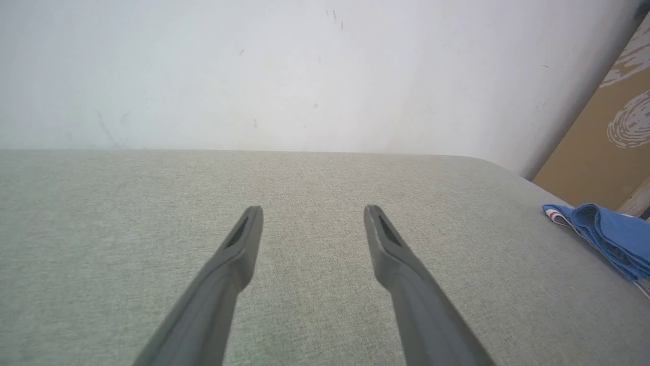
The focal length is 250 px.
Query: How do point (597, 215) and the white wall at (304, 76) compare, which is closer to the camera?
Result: It looks like point (597, 215) is nearer.
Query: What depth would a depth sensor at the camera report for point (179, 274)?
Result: Approximately 6.9 in.
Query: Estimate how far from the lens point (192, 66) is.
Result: Close to 16.6 in.
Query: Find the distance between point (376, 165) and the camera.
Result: I'd say 14.4 in.
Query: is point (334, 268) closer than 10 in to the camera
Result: Yep.
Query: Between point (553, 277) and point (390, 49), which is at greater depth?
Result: Probably point (390, 49).
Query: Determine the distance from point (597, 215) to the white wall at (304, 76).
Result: They're about 19.3 in apart.
